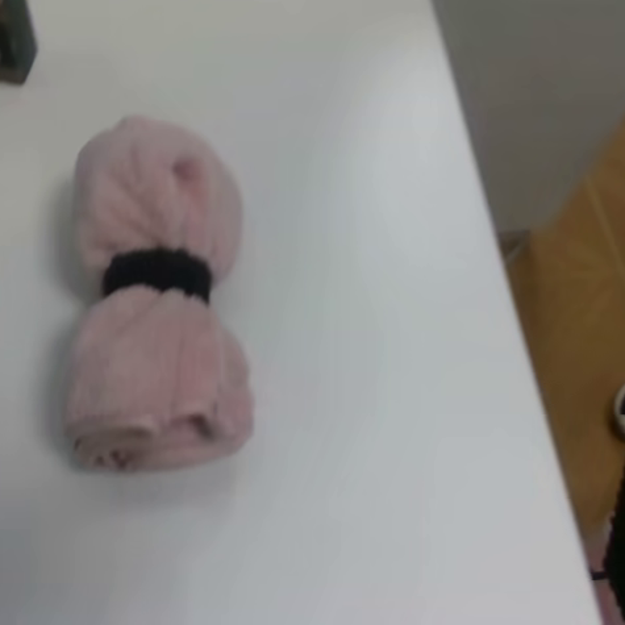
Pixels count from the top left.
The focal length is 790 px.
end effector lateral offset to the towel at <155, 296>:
6.1 cm left
